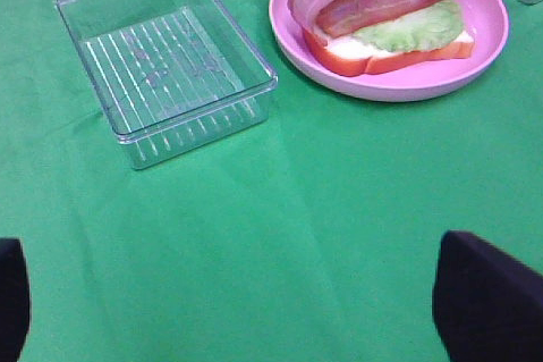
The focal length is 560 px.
what sideways move puts the gripper in line with the bacon at (382, 3) (centimeters)? Round it. Answer: Right 15 cm.
Does the end effector have to travel left to line up with the plate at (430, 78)? Answer: No.
